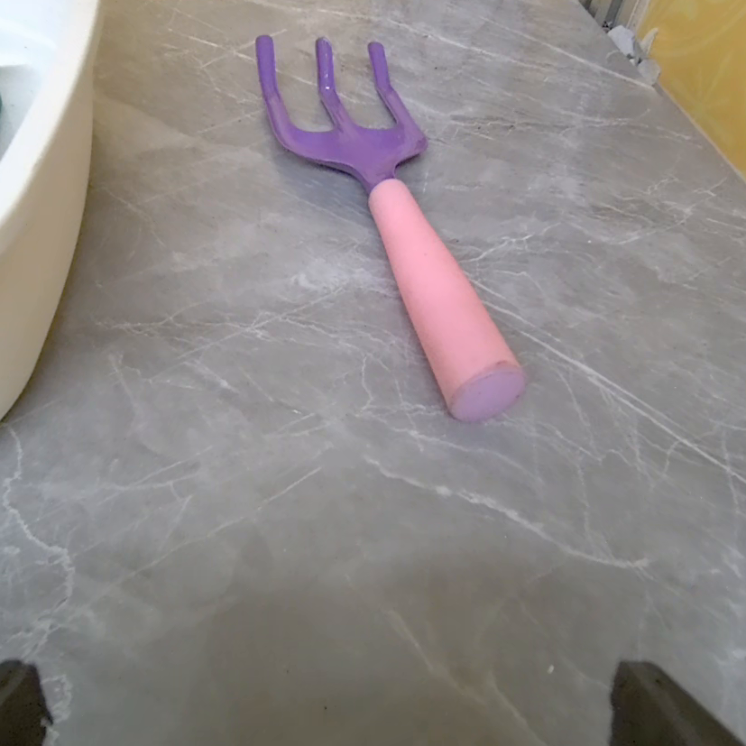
[INFO] the pink handle located at <474, 368> width estimate: 23 millimeters
[INFO] the pink handle located at <474, 368> camera range: 191 millimeters
